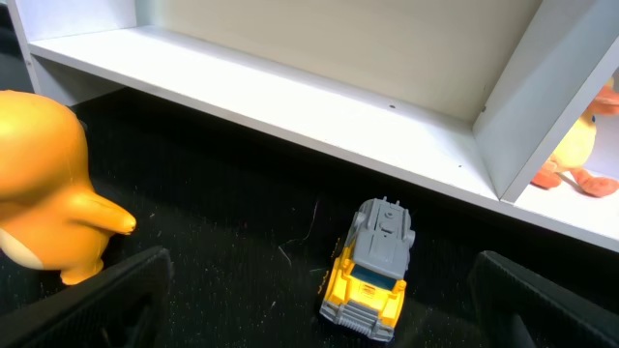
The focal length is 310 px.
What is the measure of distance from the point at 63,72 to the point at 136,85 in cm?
16.0

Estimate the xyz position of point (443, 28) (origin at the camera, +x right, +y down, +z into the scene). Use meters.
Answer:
(0.180, -0.187, 0.398)

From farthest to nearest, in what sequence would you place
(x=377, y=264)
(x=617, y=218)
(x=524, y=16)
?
1. (x=524, y=16)
2. (x=617, y=218)
3. (x=377, y=264)

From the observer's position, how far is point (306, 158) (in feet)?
1.489

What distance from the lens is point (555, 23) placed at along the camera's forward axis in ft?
0.980

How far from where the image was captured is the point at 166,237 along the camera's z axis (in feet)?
0.946

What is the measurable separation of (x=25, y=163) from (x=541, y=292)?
0.747 ft

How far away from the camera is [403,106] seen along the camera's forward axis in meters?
0.439

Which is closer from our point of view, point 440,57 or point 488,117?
point 488,117

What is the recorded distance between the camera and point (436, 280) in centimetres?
31.3

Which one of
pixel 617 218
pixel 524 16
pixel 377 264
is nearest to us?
pixel 377 264

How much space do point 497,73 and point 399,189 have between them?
195 mm

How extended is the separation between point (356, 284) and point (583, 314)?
0.584 feet

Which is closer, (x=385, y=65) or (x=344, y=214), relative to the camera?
(x=344, y=214)

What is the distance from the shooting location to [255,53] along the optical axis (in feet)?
1.599

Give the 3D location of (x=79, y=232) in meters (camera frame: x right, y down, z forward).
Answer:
(-0.150, 0.039, 0.210)

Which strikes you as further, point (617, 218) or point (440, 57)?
point (440, 57)

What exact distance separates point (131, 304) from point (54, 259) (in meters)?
0.176

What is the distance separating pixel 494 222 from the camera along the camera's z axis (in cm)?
41.6

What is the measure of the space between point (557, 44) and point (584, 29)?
3.3 cm

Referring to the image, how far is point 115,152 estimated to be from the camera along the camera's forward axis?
376 millimetres

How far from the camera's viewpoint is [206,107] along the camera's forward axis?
0.325 meters

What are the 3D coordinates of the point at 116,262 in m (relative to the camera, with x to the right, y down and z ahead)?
(-0.154, 0.073, 0.257)
